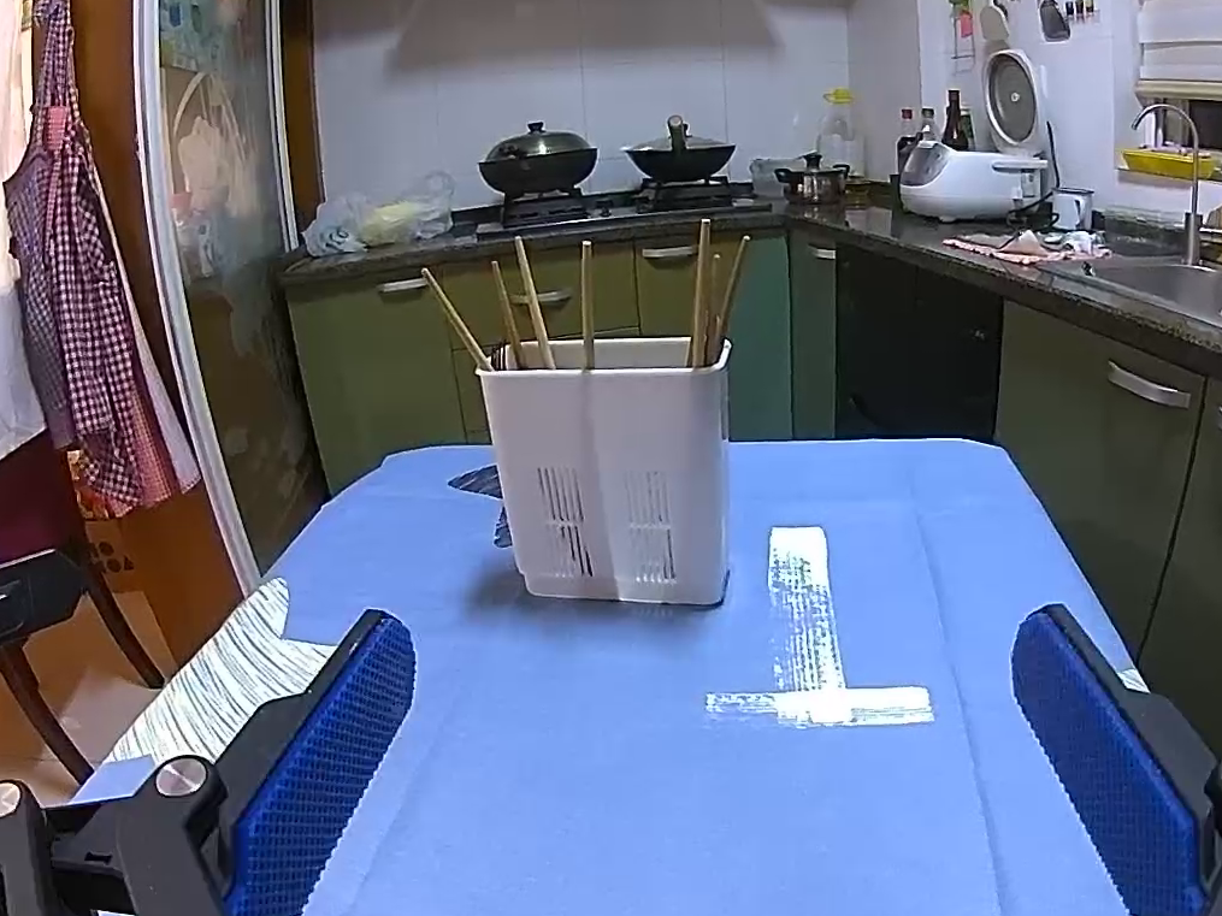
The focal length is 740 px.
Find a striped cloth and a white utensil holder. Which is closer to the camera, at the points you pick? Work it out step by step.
Striped cloth: at (78, 326), depth ≈ 91.3 cm
White utensil holder: at (613, 462), depth ≈ 42.4 cm
Compare the depths: 42.4 < 91.3
Closer: white utensil holder
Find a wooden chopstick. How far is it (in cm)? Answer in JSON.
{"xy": [545, 343], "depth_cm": 46.4}
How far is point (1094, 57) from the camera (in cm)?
135.3
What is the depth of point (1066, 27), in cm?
140.8
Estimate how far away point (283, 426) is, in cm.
154.5
